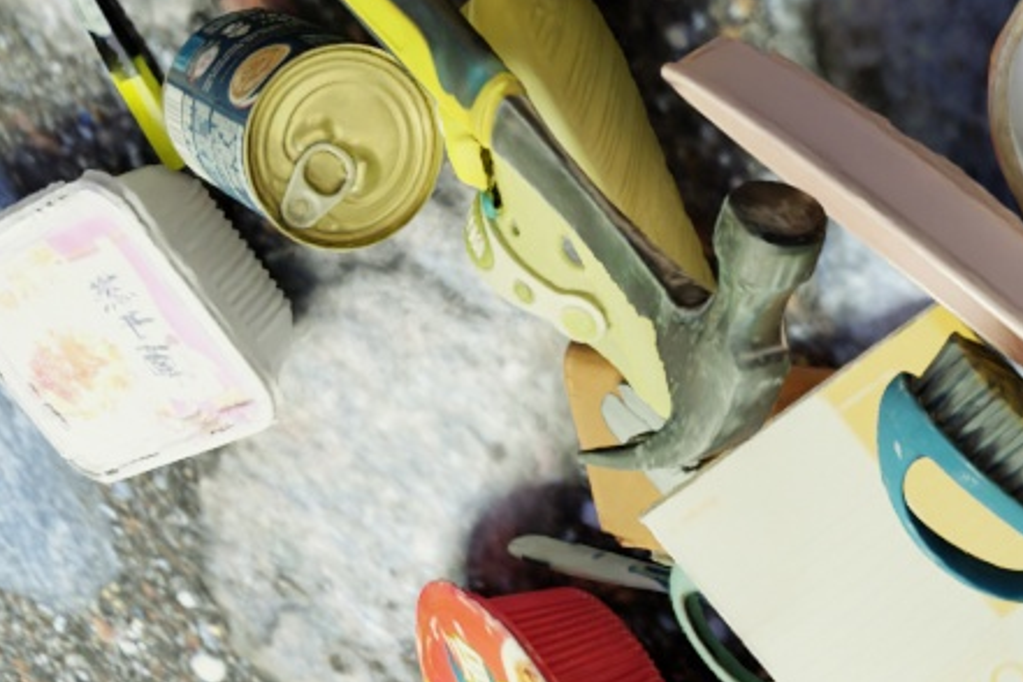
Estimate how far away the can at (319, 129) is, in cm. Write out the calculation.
Edge pixels: (188, 37), (428, 200)
Real span ≈ 11.0 cm
Span in pixels = √((428 - 188)² + (200 - 37)²) = 290 px
Focal length ≈ 2130 px
Depth = focal length · real span / span in pixels = 2130 · 11.0 / 290 = 80.8 cm
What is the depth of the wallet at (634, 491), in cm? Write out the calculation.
Edge pixels: (562, 370), (833, 370)
Real span ≈ 11.2 cm
Span in pixels = 833 - 562 = 271 px
Depth = focal length · real span / span in pixels = 2130 · 11.2 / 271 = 88.0 cm
